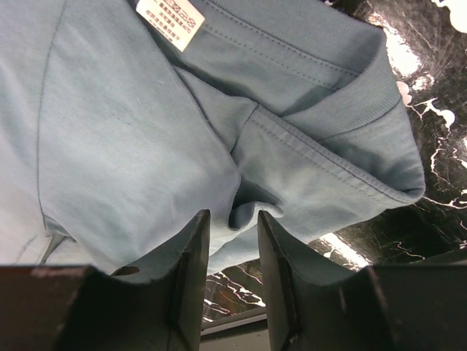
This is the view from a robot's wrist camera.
For the next grasp on the white label near [176, 18], shift left or shift right? Tell me briefly. Left for the white label near [176, 18].
What's the left-right separation from the fingertips to the cloth near [130, 133]? Tell me briefly. For the cloth near [130, 133]: 0.061 m to the left.
0.02 m forward along the gripper axis — would that still leave it short of the white label near [176, 18]? yep
How much reach is still needed along the approach axis to get level with the cloth near [130, 133]? Tell me briefly. Around 0.049 m to go.
